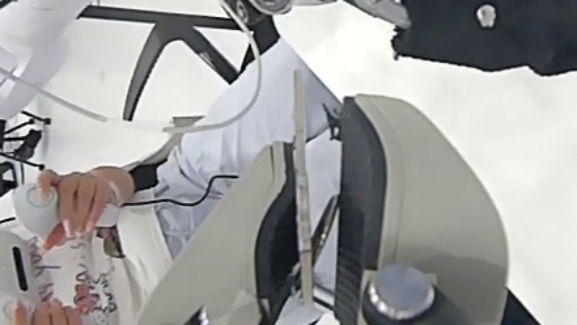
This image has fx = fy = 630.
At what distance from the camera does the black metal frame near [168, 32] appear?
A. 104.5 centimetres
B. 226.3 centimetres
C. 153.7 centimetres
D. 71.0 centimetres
A.
